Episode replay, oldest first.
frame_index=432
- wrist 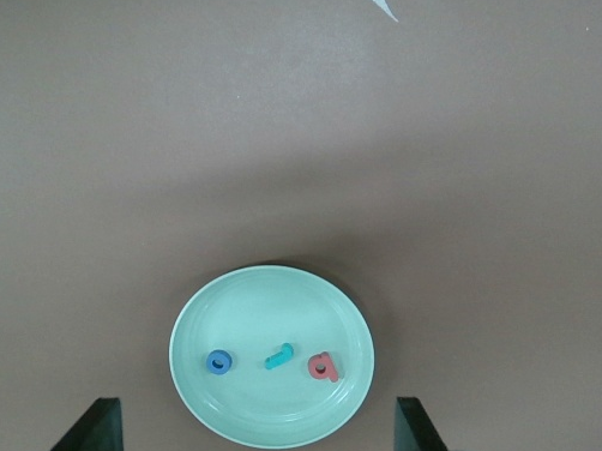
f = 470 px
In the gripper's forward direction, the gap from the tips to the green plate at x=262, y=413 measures 30.6 centimeters.
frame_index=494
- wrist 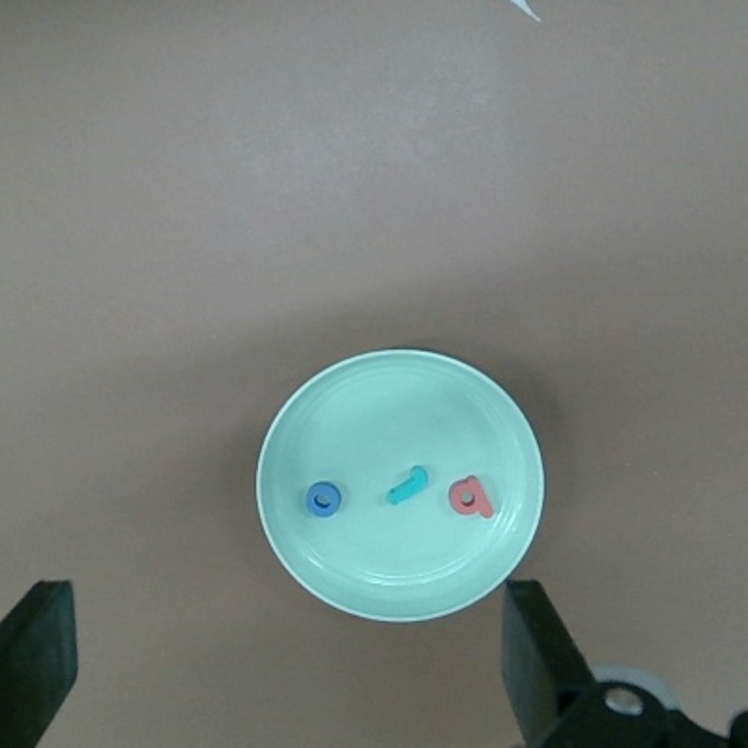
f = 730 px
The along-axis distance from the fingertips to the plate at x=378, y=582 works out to 34.9 centimeters.
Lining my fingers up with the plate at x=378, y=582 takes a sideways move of 4.0 centimeters to the right.
